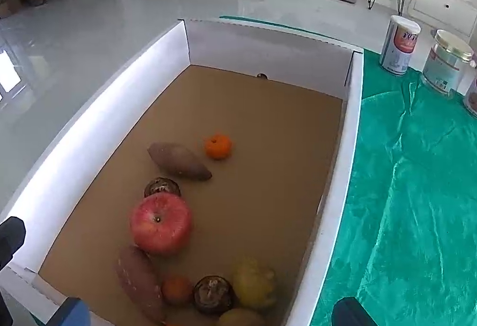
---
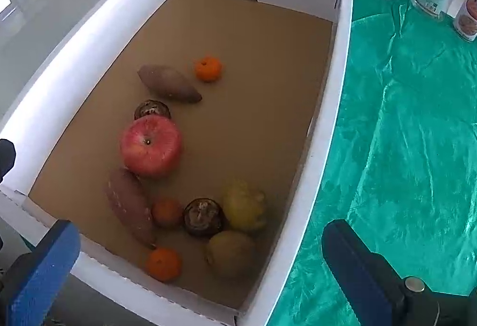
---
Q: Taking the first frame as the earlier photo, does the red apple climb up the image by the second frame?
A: yes
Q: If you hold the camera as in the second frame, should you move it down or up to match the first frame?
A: up
